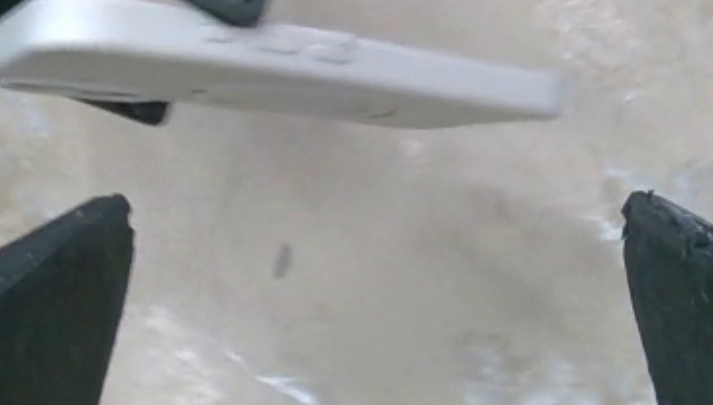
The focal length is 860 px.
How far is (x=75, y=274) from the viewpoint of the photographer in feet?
0.40

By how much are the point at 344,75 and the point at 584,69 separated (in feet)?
0.61

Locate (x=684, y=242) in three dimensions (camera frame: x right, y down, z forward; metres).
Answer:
(0.046, 0.005, 0.118)

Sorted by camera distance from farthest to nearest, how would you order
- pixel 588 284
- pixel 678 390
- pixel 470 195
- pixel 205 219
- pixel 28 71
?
pixel 205 219
pixel 470 195
pixel 588 284
pixel 28 71
pixel 678 390

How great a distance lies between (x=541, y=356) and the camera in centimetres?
31.5

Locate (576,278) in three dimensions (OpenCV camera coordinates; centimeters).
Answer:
(8.2, 2.8, 32.0)

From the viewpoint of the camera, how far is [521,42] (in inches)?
13.86

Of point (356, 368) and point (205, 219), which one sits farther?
point (205, 219)

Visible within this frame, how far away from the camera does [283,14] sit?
1.265 feet

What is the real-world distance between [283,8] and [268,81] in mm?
210

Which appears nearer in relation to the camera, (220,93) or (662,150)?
(220,93)

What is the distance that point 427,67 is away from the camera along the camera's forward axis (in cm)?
19.2

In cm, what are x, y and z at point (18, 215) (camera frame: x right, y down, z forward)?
(-15.2, 0.5, 39.1)

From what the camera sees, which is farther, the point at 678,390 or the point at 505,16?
the point at 505,16

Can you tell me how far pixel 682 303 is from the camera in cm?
12.0

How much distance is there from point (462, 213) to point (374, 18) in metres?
0.10

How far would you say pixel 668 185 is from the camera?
12.60 inches

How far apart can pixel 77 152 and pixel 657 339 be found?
317mm

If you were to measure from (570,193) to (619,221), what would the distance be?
21 millimetres

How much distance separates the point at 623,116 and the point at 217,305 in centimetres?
17.9

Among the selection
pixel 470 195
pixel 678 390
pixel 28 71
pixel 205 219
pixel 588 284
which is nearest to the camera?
pixel 678 390

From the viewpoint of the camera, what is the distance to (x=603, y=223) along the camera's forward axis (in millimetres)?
323

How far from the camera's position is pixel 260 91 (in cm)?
19.5
